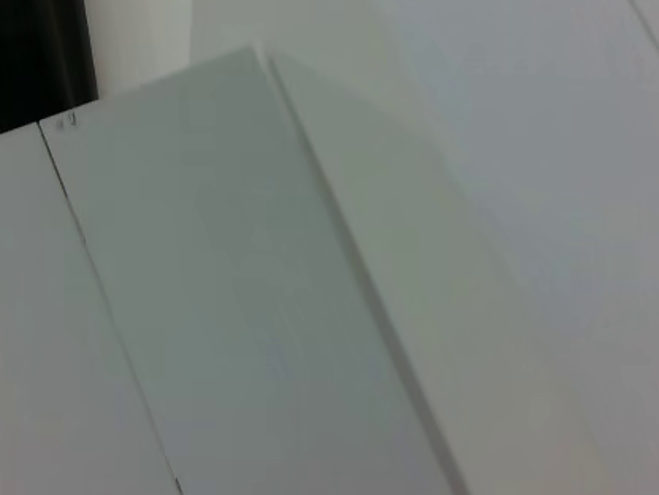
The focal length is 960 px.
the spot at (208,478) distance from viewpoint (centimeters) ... 144
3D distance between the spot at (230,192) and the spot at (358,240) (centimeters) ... 22
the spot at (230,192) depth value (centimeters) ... 153
